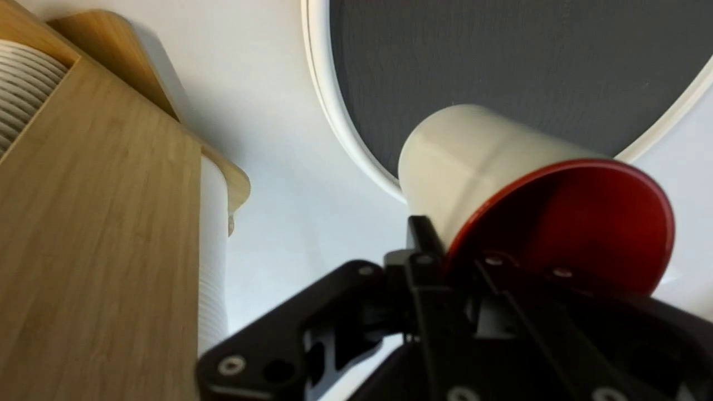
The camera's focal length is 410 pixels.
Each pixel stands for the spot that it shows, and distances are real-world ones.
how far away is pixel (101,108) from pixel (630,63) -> It comes to 46.7 centimeters.
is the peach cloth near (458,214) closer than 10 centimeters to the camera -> I can't spot any peach cloth.
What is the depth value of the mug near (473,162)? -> The depth is 15.4 centimeters.
